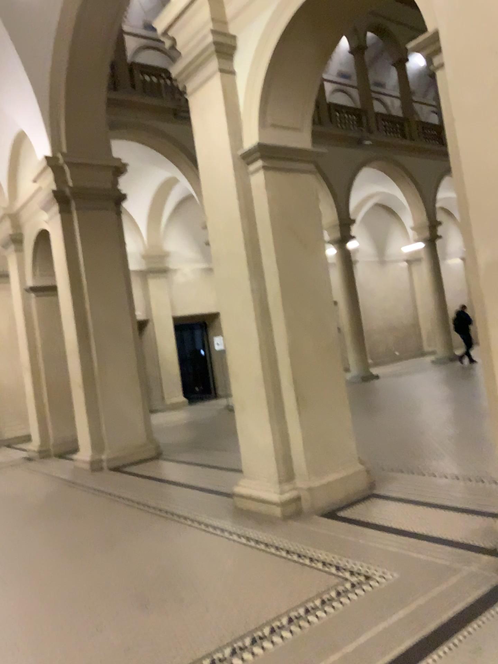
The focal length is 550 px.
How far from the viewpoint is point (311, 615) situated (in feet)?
10.1

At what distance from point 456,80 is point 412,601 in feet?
9.45

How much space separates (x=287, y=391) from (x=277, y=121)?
2356 mm

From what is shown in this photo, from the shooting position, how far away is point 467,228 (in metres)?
3.35

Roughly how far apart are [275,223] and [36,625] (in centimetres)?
348

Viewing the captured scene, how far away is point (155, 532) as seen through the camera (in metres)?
4.85

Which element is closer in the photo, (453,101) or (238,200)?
(453,101)

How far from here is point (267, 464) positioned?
4.87m

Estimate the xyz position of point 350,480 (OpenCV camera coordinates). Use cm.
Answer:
(91, 138, 495)

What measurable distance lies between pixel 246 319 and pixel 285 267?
572 millimetres

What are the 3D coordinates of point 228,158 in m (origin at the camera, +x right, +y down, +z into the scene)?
(-0.17, -1.48, 4.94)

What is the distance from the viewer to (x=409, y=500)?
4.73m

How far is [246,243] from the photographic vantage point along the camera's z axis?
492 cm

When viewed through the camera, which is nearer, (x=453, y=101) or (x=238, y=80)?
(x=453, y=101)

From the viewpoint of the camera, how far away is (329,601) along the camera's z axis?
3180 mm

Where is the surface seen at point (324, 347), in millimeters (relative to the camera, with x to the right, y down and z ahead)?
(670, 200, 4867)

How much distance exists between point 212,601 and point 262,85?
13.0 feet

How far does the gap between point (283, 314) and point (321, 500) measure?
1.65 meters

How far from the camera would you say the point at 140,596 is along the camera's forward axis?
3604 mm

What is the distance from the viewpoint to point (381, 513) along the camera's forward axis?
15.0 feet
